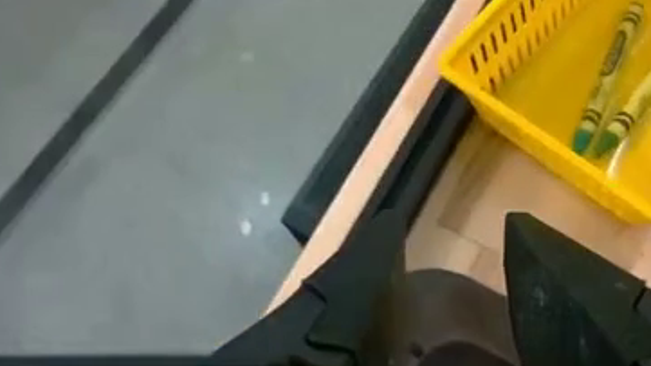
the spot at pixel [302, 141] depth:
1276 millimeters
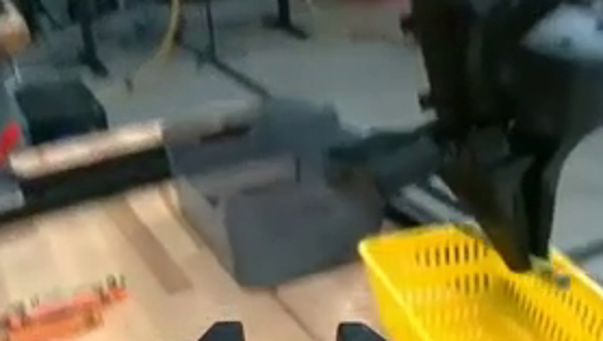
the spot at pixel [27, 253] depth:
608 millimeters
